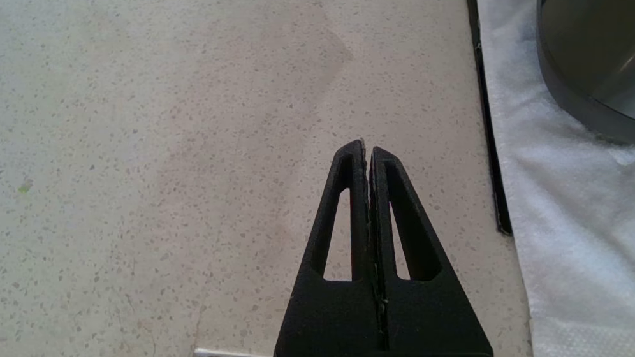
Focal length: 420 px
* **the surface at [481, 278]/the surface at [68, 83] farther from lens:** surface at [68, 83]
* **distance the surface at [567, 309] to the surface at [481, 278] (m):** 0.059
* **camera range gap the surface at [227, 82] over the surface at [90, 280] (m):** 0.092
